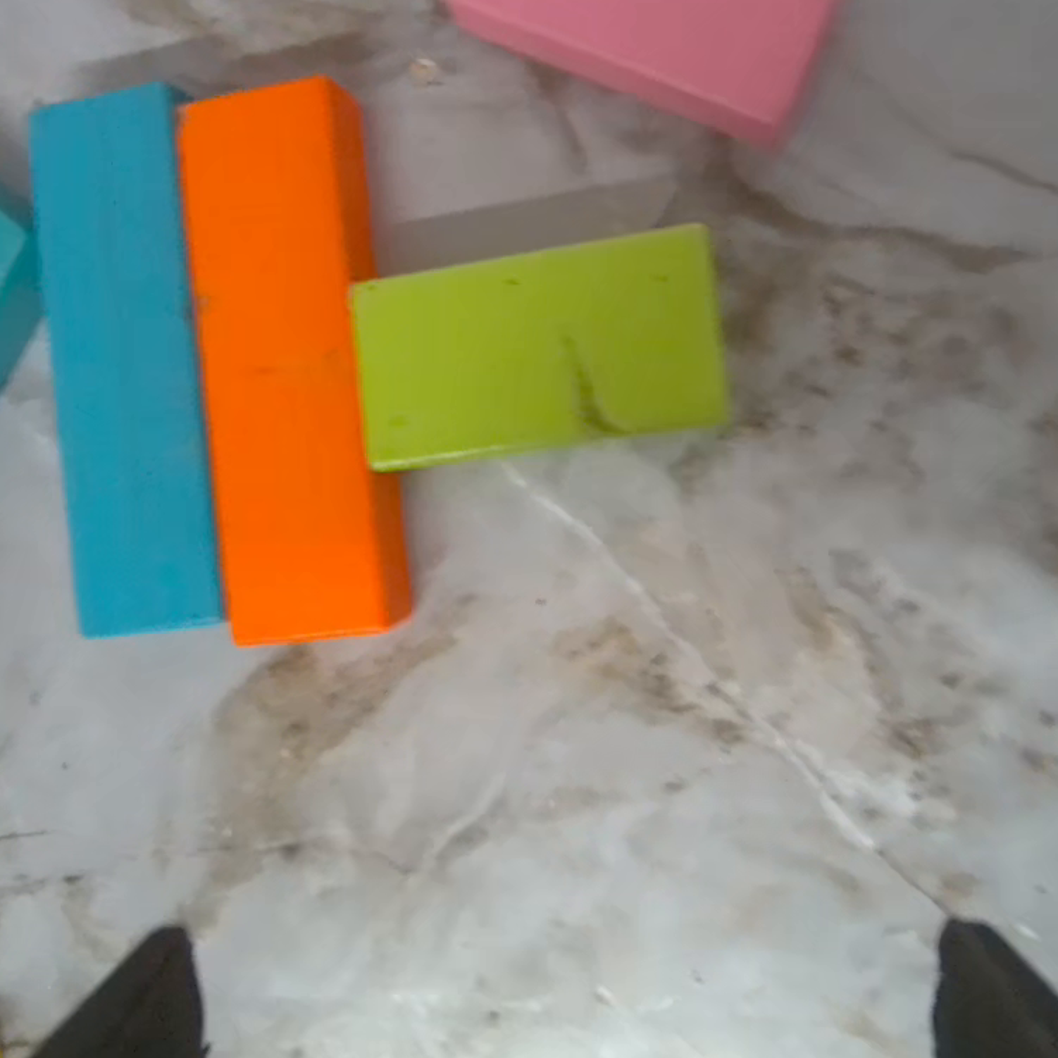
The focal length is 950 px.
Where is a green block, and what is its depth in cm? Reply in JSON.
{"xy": [538, 345], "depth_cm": 15.2}
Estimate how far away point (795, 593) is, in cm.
15.9
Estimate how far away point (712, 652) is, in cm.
16.1
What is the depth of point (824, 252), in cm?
15.8
